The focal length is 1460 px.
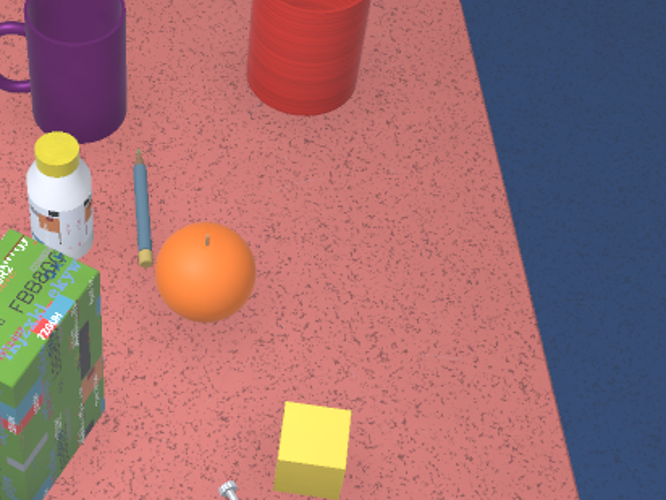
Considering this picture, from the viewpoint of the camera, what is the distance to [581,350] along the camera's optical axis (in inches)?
85.73

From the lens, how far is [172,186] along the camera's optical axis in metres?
1.097

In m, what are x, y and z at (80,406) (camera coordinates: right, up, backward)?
(-0.161, -0.100, -0.923)

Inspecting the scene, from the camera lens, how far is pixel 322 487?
3.101ft

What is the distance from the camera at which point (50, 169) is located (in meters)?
0.972

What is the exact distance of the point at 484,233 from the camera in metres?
1.102

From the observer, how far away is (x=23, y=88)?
1104 mm

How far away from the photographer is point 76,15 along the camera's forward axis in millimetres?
1100

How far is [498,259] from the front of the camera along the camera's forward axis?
108.9 cm
